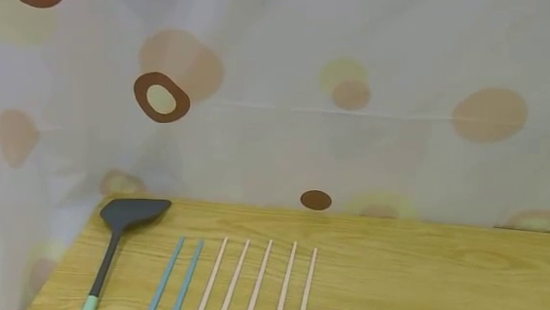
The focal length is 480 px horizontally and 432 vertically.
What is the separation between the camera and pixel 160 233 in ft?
2.193

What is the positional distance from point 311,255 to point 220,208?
16.2 centimetres

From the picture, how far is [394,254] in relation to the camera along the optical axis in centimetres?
60.9

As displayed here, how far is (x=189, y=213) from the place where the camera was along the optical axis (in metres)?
0.696

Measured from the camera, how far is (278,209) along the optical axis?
685 millimetres

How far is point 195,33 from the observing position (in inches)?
21.18

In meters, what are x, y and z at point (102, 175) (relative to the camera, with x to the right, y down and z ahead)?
(-0.252, 0.034, 0.701)

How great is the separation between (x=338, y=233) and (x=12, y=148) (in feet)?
1.367

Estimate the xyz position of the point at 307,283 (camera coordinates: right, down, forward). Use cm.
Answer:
(4.1, 17.6, 58.0)

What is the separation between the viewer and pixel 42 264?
61.8 cm

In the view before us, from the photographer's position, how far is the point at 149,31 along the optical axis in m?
0.543

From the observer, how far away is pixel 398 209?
660 millimetres

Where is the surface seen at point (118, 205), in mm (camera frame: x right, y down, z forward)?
(-232, 84, 708)

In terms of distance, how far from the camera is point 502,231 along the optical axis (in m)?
0.635

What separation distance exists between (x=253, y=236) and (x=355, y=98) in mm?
243

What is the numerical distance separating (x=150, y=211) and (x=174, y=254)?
0.101 m
